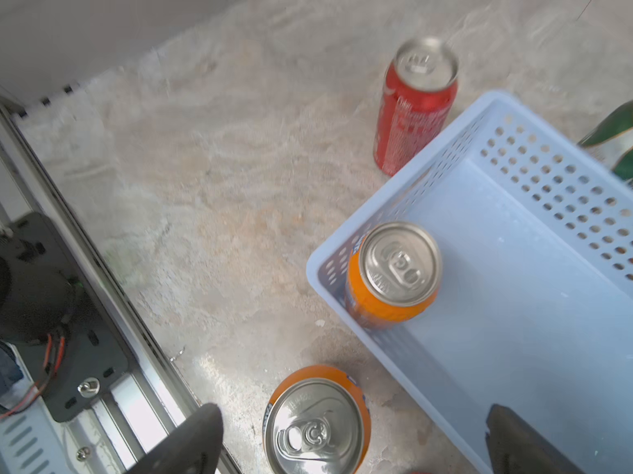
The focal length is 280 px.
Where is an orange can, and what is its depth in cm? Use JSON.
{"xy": [394, 273], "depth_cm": 17.5}
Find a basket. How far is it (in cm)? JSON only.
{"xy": [591, 323], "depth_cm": 28.5}
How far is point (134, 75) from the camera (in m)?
0.368
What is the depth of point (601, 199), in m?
0.259
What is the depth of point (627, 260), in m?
0.274
